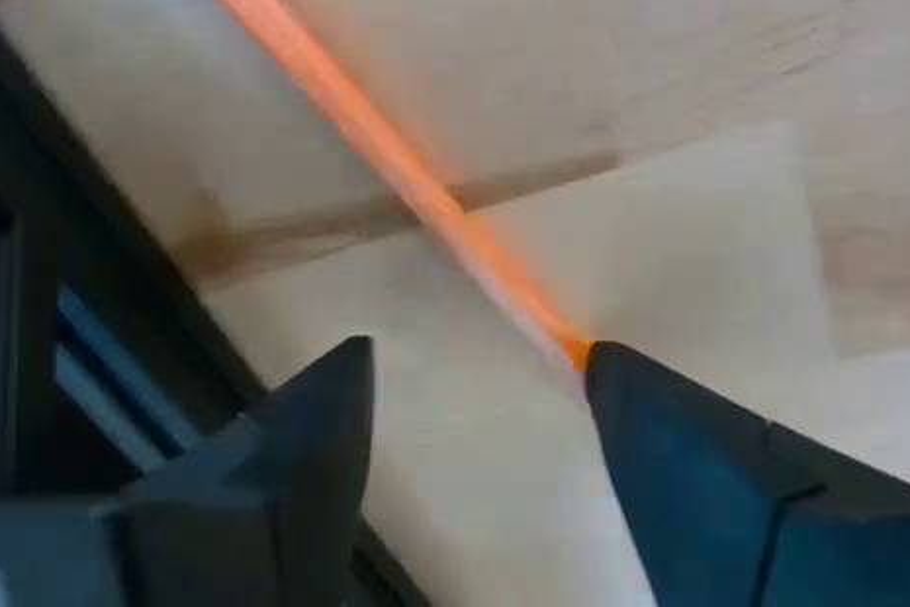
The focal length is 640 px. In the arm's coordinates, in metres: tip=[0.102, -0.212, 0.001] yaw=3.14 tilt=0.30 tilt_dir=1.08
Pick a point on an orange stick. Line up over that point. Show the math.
Orange stick: at (374, 157)
Going straight down, the gripper lands at: (501, 320)
Gap right in the picture ≈ -0.023 m
Gap up in the picture ≈ 0.032 m
Picture right, in the arm's axes = (cos(yaw), sin(yaw)) = (cos(3.14), sin(3.14)) = (-1.000, 0.002)
Picture up, in the arm's axes = (-sin(yaw), cos(yaw)) = (-0.002, -1.000)
Move = gap right · picture right + gap up · picture up = -0.023 · (-1.000, 0.002) + 0.032 · (-0.002, -1.000) = (0.023, -0.032) m
New position = tip + move = (0.102, -0.212) + (0.023, -0.032) = (0.125, -0.244) m
Length of the move = √(0.023² + (-0.032)²) = 0.039 m
Already lined up (within 0.02 m)? 0.039 ≥ 0.02, so no
